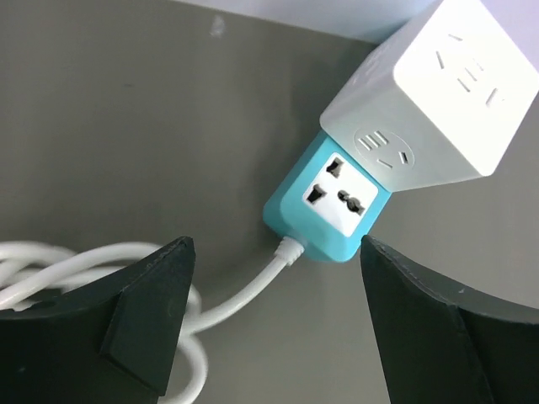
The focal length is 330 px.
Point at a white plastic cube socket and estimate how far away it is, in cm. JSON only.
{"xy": [446, 92], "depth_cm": 12.7}
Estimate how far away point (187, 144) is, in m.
0.186
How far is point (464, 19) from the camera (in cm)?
13.3
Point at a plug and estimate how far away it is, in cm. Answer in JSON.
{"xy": [328, 202], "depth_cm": 17.5}
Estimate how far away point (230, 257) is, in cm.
18.5
